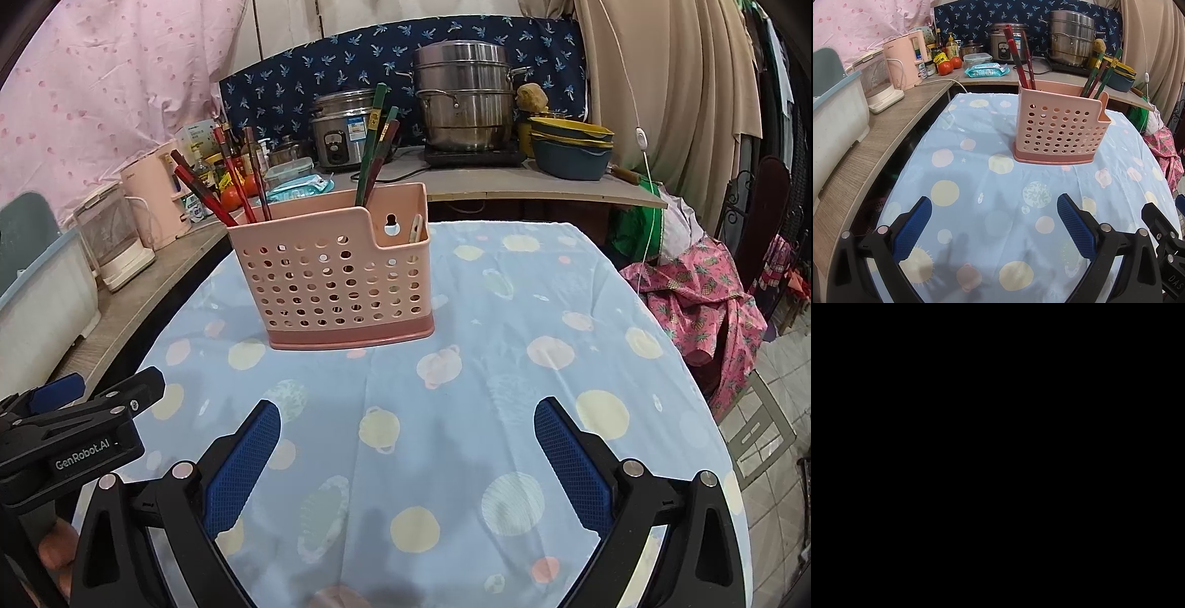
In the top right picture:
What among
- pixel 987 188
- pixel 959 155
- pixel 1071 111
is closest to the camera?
pixel 1071 111

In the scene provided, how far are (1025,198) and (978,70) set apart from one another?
1.947 feet

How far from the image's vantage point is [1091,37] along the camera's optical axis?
1.811 feet

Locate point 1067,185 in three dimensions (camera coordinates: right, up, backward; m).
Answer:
(0.126, -0.062, -0.263)

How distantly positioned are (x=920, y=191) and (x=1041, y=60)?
104.7 centimetres

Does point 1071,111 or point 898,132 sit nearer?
point 1071,111

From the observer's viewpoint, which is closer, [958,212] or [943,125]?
[958,212]

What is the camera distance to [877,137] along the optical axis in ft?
1.01

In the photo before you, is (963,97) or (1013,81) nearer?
(963,97)

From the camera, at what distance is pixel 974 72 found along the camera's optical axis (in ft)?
2.06

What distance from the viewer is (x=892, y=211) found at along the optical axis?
219 mm

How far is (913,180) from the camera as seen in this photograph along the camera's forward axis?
27.0 centimetres

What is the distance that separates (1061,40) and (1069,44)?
0.151 ft

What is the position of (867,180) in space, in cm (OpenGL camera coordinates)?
(-24.9, -5.7, -21.3)

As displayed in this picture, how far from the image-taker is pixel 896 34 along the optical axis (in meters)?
0.54

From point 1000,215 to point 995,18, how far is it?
1197 millimetres

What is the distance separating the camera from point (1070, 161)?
299 millimetres

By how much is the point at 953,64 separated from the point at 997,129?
63.8 centimetres

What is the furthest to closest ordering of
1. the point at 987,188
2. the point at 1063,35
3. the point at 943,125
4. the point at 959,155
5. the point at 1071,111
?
the point at 1063,35 → the point at 943,125 → the point at 959,155 → the point at 987,188 → the point at 1071,111

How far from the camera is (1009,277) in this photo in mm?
159

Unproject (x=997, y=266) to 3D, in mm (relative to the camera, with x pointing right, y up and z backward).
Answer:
(-1, -157, -172)

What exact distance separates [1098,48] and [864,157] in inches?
47.26

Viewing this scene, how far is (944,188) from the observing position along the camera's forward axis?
0.855 ft
